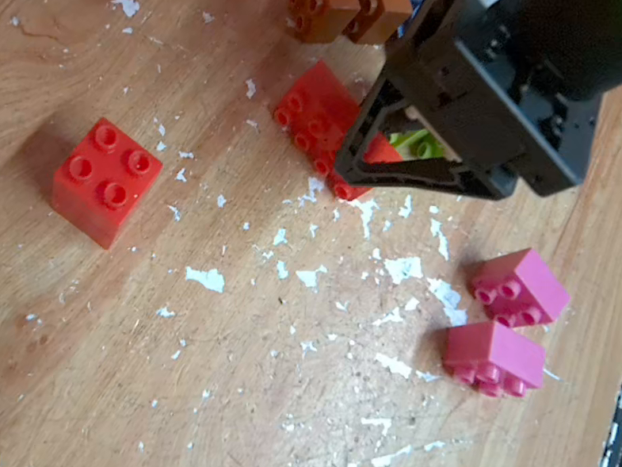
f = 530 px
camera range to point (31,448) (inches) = 7.7
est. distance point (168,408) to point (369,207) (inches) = 5.7
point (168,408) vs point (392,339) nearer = point (168,408)
